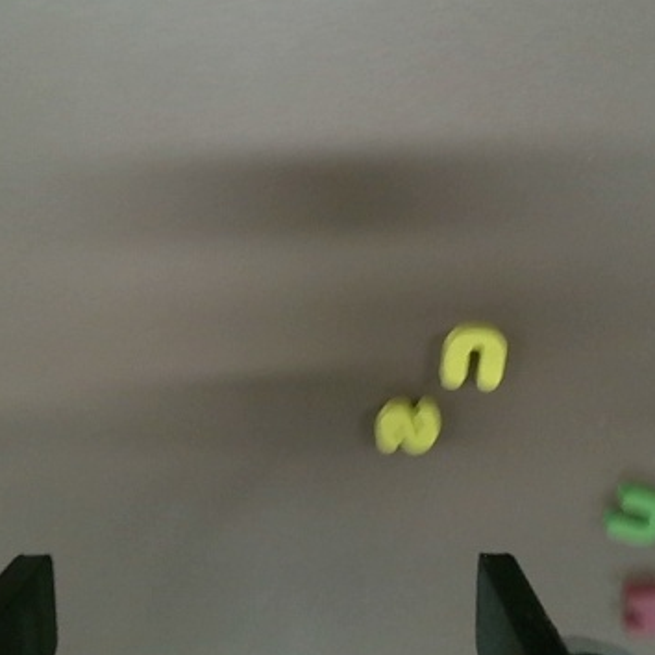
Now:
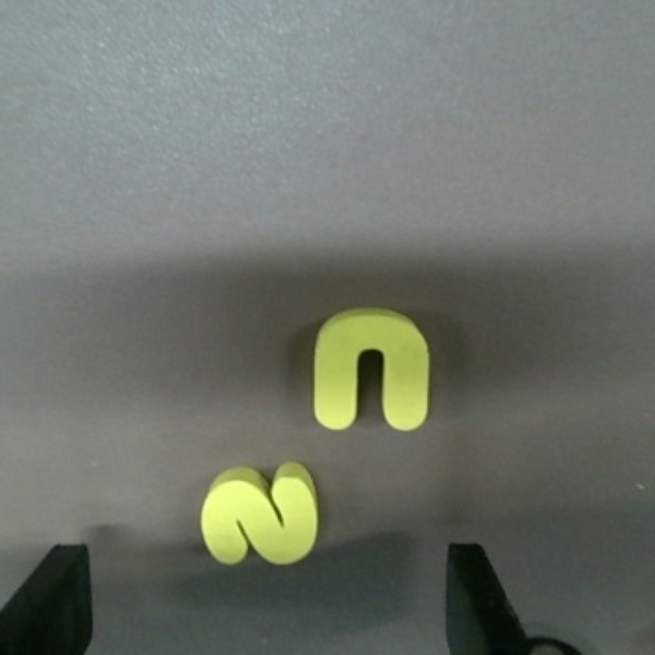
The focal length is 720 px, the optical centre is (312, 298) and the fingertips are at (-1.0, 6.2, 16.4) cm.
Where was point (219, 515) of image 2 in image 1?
[385, 428]
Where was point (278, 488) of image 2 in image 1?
[418, 416]
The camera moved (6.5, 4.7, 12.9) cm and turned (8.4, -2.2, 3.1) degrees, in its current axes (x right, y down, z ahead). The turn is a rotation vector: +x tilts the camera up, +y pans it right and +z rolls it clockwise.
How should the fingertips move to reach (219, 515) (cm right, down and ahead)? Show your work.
Same point in image 1: (385, 428)
Lens distortion: small
With the camera's turn undone = (385, 428) rotated by (-8.4, 2.2, -3.1) degrees = (427, 537)
Parallax in x = 427 - 219 = 208 px
Pixels from centre = 427 - 312 = 115 px
Depth = (focal length * move right - pixels from centre * move ahead) / parallax = (720 * 6.5 - 115 * 12.9) / 208 = (4680 - 1483.5) / 208 = 3196.5 / 208 = 15.4 cm
Right of the camera = (x - centre x) * depth / focal length = (219 - 312) * 15.4 / 720 = -2.0 cm
Down from the camera = (y - centre y) * depth / focal length = (515 - 298) * 15.4 / 720 = 4.6 cm
From the fingertips = (right, down, depth) - fingertips = (-2.0, 4.6, 15.4) - (-1.0, 6.2, 16.4) = (-1.0, -1.6, -1.0) cm
If I closed now, would that point be between the fingertips? maybe
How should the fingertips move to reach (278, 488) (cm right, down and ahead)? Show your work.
Same point in image 1: (418, 416)
Lens distortion: small
With the camera's turn undone = (418, 416) rotated by (-8.4, 2.2, -3.1) degrees = (460, 522)
Parallax in x = 460 - 278 = 182 px
Pixels from centre = 460 - 312 = 148 px
Depth = (focal length * move right - pixels from centre * move ahead) / parallax = (720 * 6.5 - 148 * 12.9) / 182 = (4680 - 1909.2) / 182 = 2770.8 / 182 = 15.2 cm
Right of the camera = (x - centre x) * depth / focal length = (278 - 312) * 15.2 / 720 = -0.7 cm
Down from the camera = (y - centre y) * depth / focal length = (488 - 298) * 15.2 / 720 = 4.0 cm
From the fingertips = (right, down, depth) - fingertips = (-0.7, 4.0, 15.2) - (-1.0, 6.2, 16.4) = (0.3, -2.2, -1.2) cm
If I closed now, would that point be between the fingertips? no
